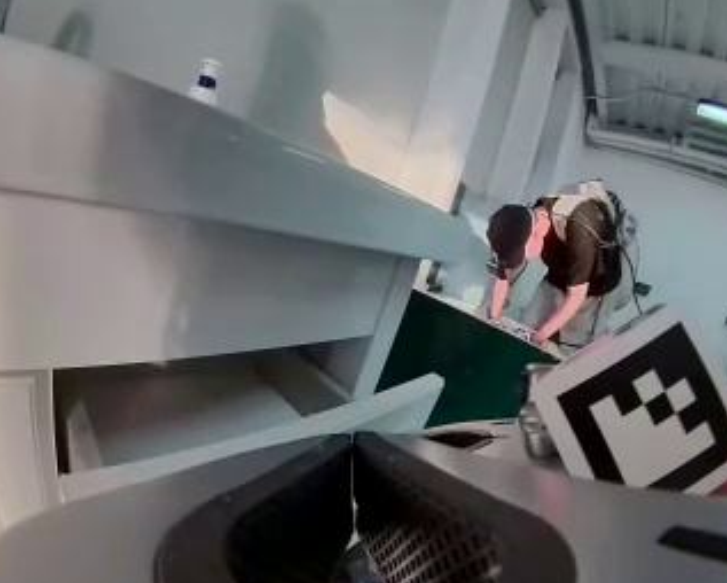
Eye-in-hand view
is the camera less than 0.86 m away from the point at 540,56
nope
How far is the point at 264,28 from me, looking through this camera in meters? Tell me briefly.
Approximately 0.69 m.
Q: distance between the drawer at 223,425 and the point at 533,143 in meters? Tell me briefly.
approx 2.24 m
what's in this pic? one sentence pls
A tilted wrist-camera view of a pale counter with an open drawer, with a person in a dark cap bending over a surface in the background.
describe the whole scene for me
The camera is tilted, looking past dark gripper fingers at a light-coloured counter with an open, empty-looking drawer and a small white bottle on top. Further back, a person in a dark cap and dark shirt with a pack on their back leans over a surface beside a dark green panel. A black-and-white square marker is on the right, and a ceiling light shows at the top right.
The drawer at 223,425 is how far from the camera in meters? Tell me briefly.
Close to 0.32 m.
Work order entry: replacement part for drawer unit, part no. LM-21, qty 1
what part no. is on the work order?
LM-21
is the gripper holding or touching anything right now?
No, it doesn't appear to be holding anything.
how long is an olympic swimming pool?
An Olympic swimming pool is 50 metres long.
